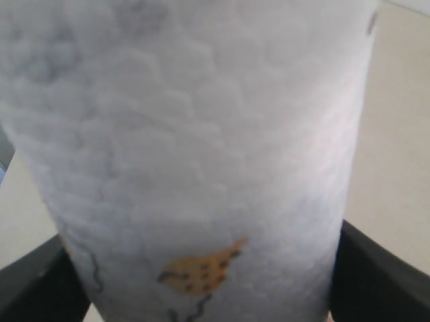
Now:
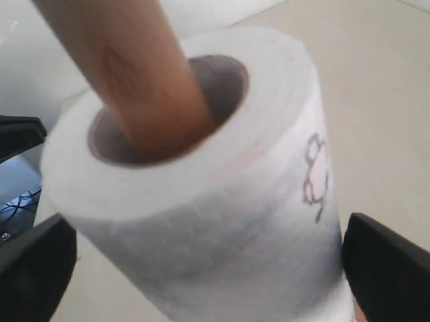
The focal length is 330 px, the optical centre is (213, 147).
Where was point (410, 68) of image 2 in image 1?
[397, 58]
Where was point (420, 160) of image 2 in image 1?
[406, 149]
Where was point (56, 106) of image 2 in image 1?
hidden
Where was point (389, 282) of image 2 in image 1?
on the gripper
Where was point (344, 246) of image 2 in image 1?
on the gripper
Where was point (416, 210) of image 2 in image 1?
[400, 201]
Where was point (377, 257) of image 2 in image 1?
on the gripper
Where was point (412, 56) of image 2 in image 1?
[399, 46]
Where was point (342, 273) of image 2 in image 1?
on the gripper
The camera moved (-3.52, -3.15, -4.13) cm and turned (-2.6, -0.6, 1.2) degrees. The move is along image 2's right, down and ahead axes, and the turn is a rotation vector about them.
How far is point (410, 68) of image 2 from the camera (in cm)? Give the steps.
Same point in image 1: (397, 58)
Lens distortion: small
Corrected for the turn = (397, 58) rotated by (2.6, 0.6, -1.2) degrees = (402, 37)
Parallax in y = 37 − 68 = -31 px
Pixels from centre = 37 − 147 = -110 px
Depth = (focal length × move down − pixels from centre × move ahead) ÷ parallax = (330 × (-3.15) − (-110) × (-4.13)) ÷ (-31) = (-1039.5 − 454.3) ÷ (-31) = -1493.8 ÷ (-31) = 48.2 cm
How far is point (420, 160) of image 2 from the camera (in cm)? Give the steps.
Same point in image 1: (406, 149)
Lens distortion: small
Corrected for the turn = (406, 149) rotated by (2.6, 0.6, -1.2) degrees = (411, 130)
Parallax in y = 130 − 160 = -30 px
Pixels from centre = 130 − 147 = -17 px
Depth = (focal length × move down − pixels from centre × move ahead) ÷ parallax = (330 × (-3.15) − (-17) × (-4.13)) ÷ (-30) = (-1039.5 − 70.21) ÷ (-30) = -1109.71 ÷ (-30) = 37.0 cm
